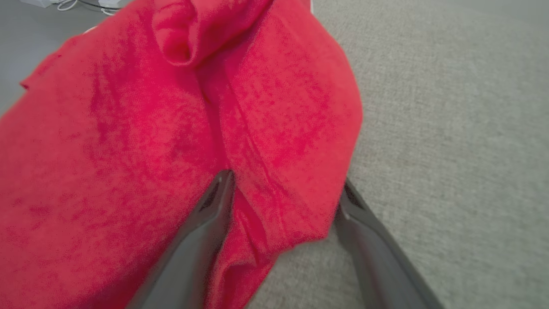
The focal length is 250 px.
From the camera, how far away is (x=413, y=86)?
0.132m

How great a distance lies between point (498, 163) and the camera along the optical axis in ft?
0.330

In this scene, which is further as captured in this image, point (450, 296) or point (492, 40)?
point (492, 40)

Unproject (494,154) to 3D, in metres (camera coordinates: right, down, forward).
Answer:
(0.101, 0.000, 0.104)

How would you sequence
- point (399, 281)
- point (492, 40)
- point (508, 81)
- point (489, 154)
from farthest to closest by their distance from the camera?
point (492, 40)
point (508, 81)
point (489, 154)
point (399, 281)

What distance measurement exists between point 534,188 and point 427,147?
46mm

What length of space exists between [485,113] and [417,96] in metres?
0.035

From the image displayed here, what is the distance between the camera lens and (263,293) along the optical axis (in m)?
0.078

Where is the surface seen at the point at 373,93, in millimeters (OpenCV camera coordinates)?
(54, -34, 130)

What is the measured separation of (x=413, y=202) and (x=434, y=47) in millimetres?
122

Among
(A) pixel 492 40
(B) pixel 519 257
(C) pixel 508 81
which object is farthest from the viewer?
(A) pixel 492 40

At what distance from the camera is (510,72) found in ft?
0.453

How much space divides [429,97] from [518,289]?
0.094m

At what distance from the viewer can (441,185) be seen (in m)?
0.097

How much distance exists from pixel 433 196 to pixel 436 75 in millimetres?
82

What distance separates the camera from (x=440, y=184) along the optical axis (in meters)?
0.097

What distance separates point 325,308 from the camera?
0.076 meters

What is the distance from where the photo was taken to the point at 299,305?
0.077 m

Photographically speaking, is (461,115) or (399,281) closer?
(399,281)

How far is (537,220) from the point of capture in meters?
0.085

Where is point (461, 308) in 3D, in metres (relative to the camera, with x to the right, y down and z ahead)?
(0.060, 0.050, 0.072)

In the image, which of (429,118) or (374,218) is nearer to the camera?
(374,218)

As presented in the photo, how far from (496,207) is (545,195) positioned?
0.083 ft
